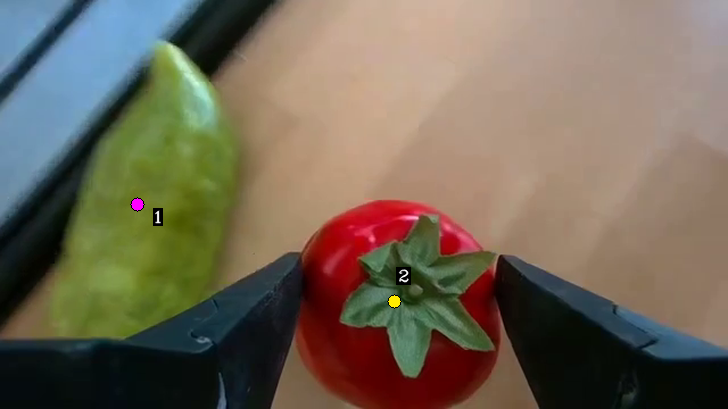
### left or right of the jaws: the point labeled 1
left

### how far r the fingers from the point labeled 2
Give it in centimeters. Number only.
1.9

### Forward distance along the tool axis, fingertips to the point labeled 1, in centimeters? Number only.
3.3

